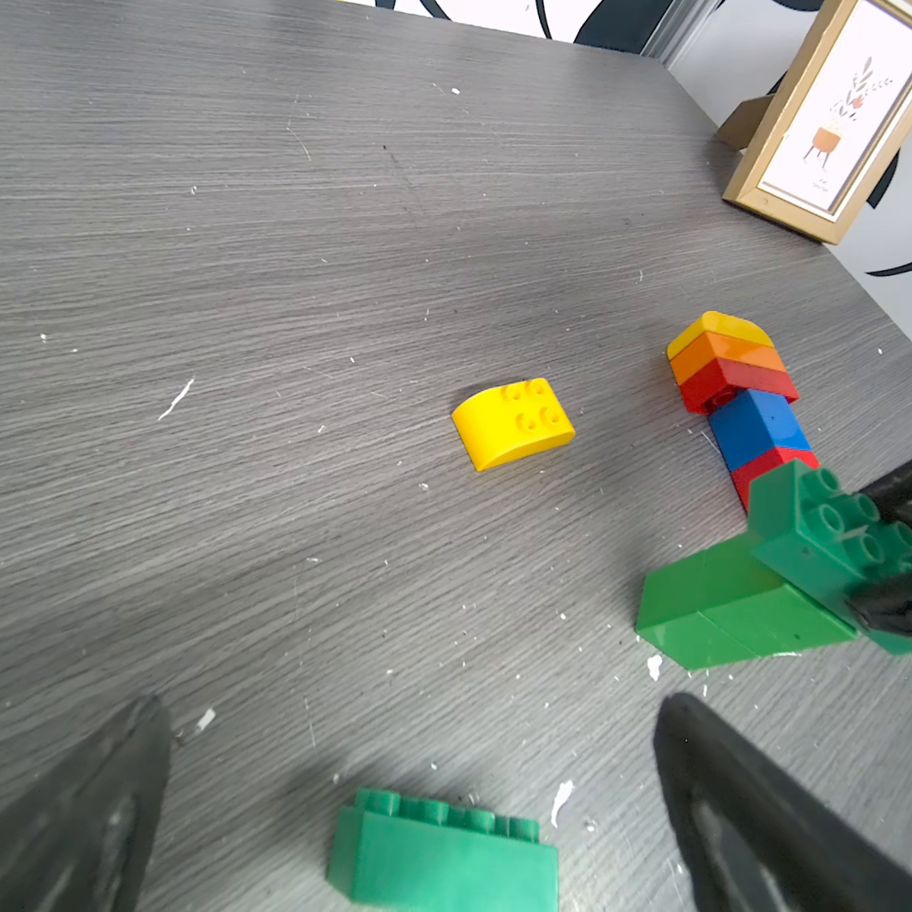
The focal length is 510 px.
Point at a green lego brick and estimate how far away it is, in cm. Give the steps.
Pixel: (828, 543)
Endpoints: (799, 588), (866, 496)
Span in the image = √((866 - 799)² + (588 - 496)²) = 114 px
Real span ≈ 3.7 cm
Depth = focal length × real span / span in the image = 510 × 3.7 / 114 = 16.6 cm
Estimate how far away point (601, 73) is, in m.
0.590
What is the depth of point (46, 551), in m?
0.174
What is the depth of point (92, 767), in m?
0.075
